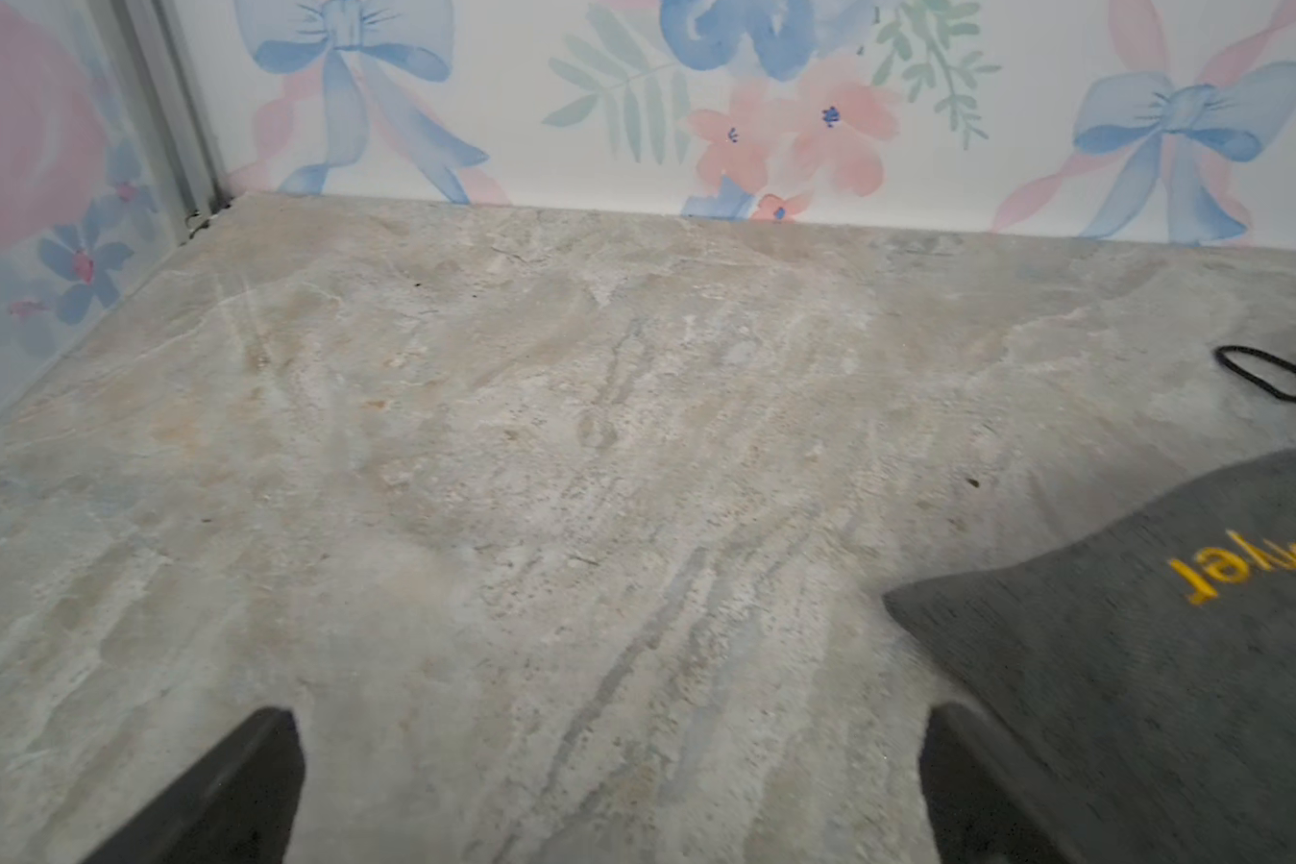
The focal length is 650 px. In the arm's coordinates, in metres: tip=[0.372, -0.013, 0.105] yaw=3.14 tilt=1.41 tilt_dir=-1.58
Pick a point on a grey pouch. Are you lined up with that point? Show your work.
Grey pouch: at (1252, 727)
Spot straight below the gripper: below the picture
Offset right in the picture: about 0.141 m
Offset up in the picture: about 0.022 m
Picture right, in the arm's axes = (cos(yaw), sin(yaw)) = (cos(3.14), sin(3.14)) = (-1.000, 0.002)
Picture up, in the arm's axes = (-sin(yaw), cos(yaw)) = (-0.002, -1.000)
Move = offset right * picture right + offset up * picture up = 0.141 * (-1.000, 0.002) + 0.022 * (-0.002, -1.000) = (-0.141, -0.022) m
Target = tip + move = (0.372, -0.013) + (-0.141, -0.022) = (0.231, -0.035) m
Length of the move = sqrt((-0.141)^2 + (-0.022)^2) = 0.143 m
Lined up (within 0.02 m)? 0.143 >= 0.02, so no
